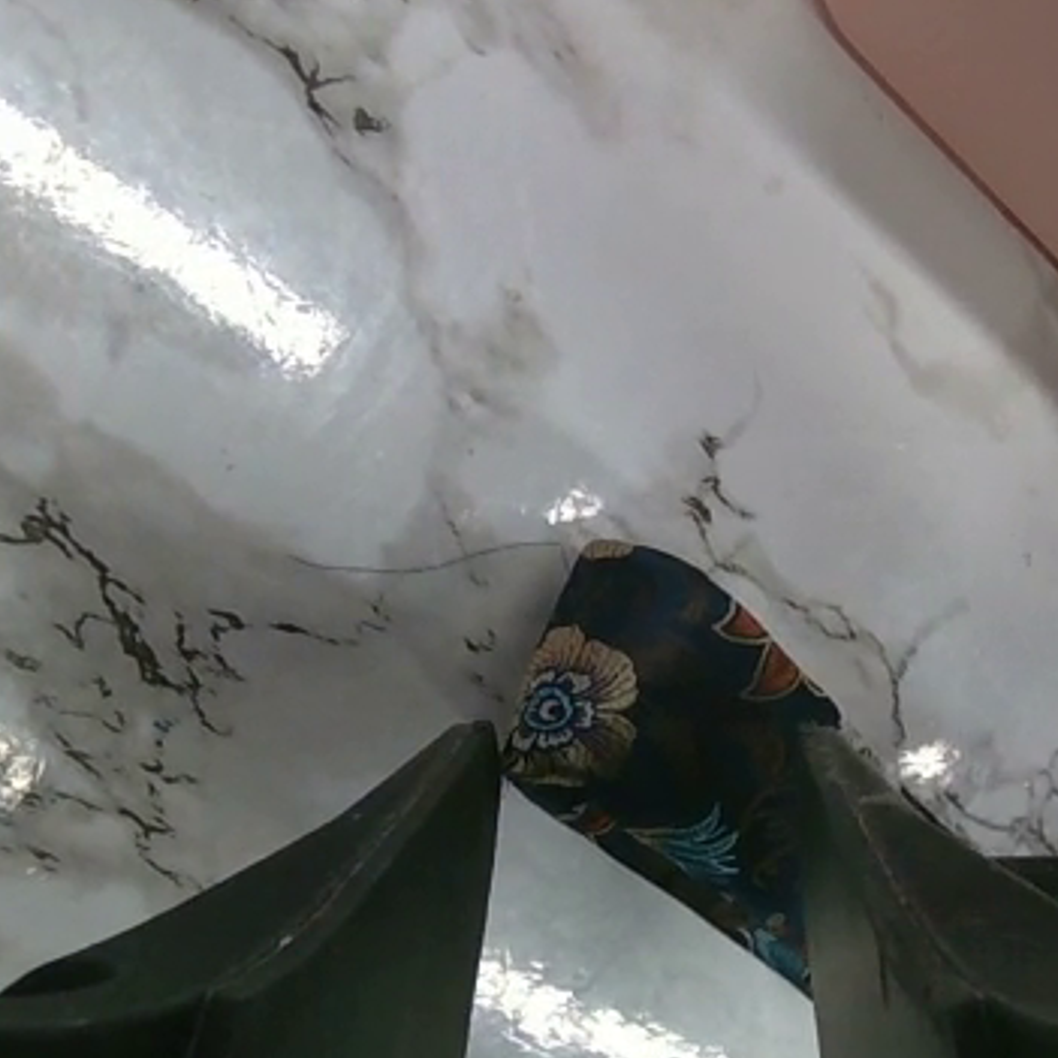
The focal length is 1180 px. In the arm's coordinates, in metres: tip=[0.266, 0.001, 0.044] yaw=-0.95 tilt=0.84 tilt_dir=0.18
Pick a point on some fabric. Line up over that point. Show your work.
Fabric: at (664, 706)
Where the gripper would land: (638, 756)
Offset right in the picture: about 0.002 m
Offset up in the picture: about 0.007 m
Picture right, in the arm's axes = (cos(yaw), sin(yaw)) = (cos(-0.95), sin(-0.95)) = (0.582, -0.813)
Picture up, in the arm's axes = (-sin(yaw), cos(yaw)) = (0.813, 0.582)
Move = offset right * picture right + offset up * picture up = 0.002 * (0.582, -0.813) + 0.007 * (0.813, 0.582) = (0.007, 0.002) m
Goal = tip + move = (0.266, 0.001) + (0.007, 0.002) = (0.273, 0.003) m
Distance to move = sqrt(0.007^2 + 0.002^2) = 0.007 m
Lined up before the move (within 0.02 m)? 0.007 < 0.02, so yes
